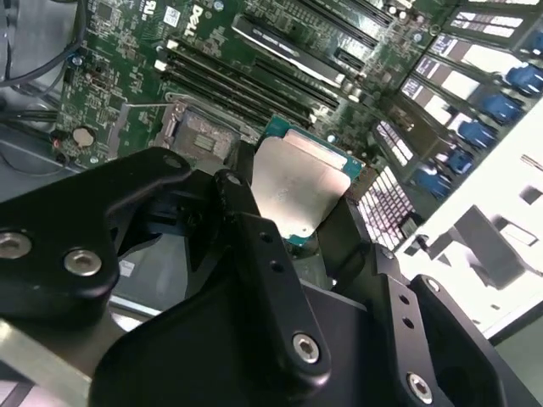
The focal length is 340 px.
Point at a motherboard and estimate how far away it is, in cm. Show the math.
Location: (163, 69)
Edge pixels: (64, 83), (401, 83)
Size in the image = 401 − 64 = 337 px
Actual size ≈ 32.1 cm
Depth = focal length × actual size ÷ size in the image = 340 × 32.1 ÷ 337 = 32.4 cm
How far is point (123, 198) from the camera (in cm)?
8.1
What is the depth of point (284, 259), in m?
0.081
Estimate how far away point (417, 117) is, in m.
0.266
